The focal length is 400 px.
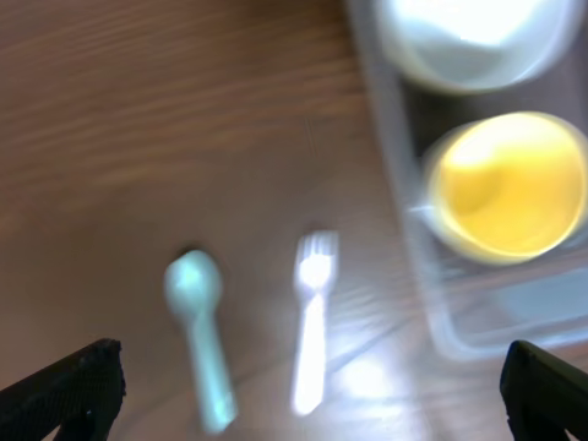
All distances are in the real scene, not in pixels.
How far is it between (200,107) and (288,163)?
0.085 meters

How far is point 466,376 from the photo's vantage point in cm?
34.3

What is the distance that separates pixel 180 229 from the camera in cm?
34.0

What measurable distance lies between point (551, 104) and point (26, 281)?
1.528 feet

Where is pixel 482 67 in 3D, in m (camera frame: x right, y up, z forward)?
(0.145, 0.117, 0.300)

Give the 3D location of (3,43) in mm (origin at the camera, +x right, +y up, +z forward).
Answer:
(-236, 144, 327)

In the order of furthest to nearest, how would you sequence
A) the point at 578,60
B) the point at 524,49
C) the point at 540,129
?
the point at 578,60, the point at 524,49, the point at 540,129

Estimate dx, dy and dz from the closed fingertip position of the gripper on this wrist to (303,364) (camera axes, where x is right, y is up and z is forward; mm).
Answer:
(6, -93, 254)

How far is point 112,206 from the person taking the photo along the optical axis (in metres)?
0.340

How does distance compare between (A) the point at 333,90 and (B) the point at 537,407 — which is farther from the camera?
(A) the point at 333,90

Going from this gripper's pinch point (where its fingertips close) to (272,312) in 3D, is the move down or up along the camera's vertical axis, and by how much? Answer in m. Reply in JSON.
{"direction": "down", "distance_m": 0.046}

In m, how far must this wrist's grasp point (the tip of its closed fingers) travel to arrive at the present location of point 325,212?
0.240

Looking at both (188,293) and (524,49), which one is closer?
(524,49)

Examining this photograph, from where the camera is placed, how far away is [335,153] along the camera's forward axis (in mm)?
324

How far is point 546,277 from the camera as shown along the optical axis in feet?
1.073

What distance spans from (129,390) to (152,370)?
3.0cm

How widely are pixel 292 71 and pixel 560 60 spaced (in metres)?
0.211

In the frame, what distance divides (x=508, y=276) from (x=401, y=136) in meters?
0.149

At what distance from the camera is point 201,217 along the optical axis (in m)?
0.337

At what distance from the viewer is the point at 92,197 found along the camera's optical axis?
340 millimetres

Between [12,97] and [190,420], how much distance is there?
0.317 m

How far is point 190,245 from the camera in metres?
0.341

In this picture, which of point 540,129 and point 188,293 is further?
point 188,293

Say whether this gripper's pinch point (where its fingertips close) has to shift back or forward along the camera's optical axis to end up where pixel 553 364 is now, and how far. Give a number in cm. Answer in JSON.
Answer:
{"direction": "back", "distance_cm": 1.9}

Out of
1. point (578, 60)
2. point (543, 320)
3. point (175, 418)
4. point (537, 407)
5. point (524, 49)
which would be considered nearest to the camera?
point (537, 407)

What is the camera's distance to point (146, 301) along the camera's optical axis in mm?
350

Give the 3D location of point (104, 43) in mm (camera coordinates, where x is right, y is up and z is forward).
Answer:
(-152, 143, 323)
